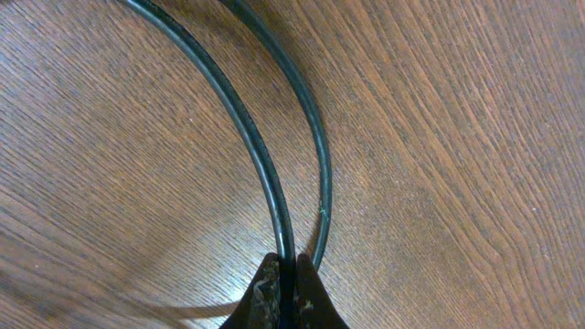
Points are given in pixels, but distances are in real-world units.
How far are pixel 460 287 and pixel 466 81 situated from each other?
124 millimetres

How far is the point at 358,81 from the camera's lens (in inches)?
5.20

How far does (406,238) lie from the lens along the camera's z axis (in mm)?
163

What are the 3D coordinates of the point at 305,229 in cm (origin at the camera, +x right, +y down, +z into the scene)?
(0.6, 3.3, 15.0)

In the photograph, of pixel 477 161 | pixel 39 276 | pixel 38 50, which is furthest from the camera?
pixel 477 161

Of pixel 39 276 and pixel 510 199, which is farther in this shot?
pixel 510 199

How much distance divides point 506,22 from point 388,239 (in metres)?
0.119

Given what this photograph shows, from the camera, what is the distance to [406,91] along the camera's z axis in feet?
0.450

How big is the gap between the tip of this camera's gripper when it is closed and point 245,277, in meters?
0.066

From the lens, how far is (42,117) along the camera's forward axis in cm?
11.4

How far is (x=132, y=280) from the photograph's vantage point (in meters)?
0.142

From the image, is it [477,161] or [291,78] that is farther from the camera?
[477,161]

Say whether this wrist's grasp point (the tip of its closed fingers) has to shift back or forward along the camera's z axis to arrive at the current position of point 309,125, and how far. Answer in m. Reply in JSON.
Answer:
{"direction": "forward", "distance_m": 0.037}

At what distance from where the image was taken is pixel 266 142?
0.133 m

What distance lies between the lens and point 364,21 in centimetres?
12.5

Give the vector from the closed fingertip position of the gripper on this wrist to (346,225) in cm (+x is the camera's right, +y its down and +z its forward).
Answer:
(2.9, -0.3, 5.8)

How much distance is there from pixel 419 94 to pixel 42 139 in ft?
0.531

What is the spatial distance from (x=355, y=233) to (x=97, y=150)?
0.126 metres

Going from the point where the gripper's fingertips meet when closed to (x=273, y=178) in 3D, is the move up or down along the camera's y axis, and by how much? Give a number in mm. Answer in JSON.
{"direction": "up", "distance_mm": 30}

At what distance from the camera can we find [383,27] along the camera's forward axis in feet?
0.416

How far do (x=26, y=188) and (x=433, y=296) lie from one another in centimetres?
21.7

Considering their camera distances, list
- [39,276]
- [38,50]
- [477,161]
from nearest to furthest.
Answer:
1. [38,50]
2. [39,276]
3. [477,161]

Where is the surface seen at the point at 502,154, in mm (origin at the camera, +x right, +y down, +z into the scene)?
(112, -5, 157)

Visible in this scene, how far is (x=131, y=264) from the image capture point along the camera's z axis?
13.9 cm

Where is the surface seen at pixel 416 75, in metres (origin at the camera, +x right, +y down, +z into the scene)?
(0.056, -0.041, 0.136)

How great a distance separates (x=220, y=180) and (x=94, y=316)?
9.4 centimetres
